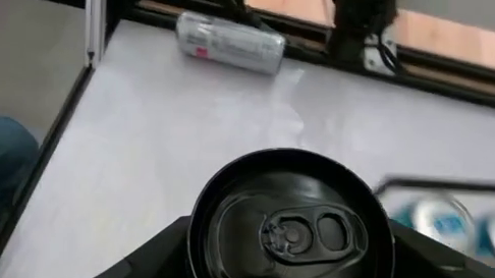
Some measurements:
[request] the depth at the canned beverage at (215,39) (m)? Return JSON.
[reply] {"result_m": 0.465}
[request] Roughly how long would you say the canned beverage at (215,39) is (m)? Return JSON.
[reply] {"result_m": 0.153}
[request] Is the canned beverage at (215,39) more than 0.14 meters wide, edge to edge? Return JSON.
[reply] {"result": false}
